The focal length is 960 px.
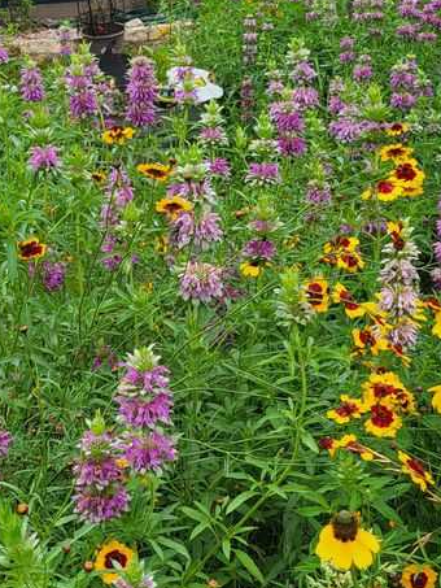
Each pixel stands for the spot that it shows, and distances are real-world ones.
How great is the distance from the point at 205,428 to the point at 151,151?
964 mm

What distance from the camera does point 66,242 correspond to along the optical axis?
7.22ft

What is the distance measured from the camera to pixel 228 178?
2800 mm

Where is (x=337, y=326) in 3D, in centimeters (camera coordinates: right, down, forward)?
(27, 7, 221)

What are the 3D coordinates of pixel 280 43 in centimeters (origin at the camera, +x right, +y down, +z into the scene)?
(28, -117, 441)

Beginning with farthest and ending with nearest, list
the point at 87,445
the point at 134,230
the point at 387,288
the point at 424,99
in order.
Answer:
1. the point at 424,99
2. the point at 134,230
3. the point at 387,288
4. the point at 87,445

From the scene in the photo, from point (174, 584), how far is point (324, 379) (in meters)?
0.55

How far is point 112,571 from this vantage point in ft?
4.43

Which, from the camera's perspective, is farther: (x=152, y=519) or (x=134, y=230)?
(x=134, y=230)

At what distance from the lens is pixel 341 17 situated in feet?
14.3

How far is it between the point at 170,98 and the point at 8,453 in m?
1.29

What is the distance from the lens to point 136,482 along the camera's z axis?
1603 millimetres

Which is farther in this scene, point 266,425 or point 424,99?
point 424,99

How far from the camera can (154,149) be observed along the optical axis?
8.60 ft

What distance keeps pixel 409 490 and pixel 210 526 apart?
0.45m

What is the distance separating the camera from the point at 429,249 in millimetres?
2827

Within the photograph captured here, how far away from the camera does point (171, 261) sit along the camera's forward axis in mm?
1978

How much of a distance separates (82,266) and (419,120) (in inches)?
56.2

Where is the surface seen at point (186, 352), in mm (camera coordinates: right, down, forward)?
(-68, 114, 1909)

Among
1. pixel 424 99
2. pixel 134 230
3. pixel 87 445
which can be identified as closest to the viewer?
pixel 87 445

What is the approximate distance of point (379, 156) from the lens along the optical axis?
2508mm

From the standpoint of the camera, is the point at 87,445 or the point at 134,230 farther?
the point at 134,230

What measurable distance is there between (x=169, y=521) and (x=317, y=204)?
908mm
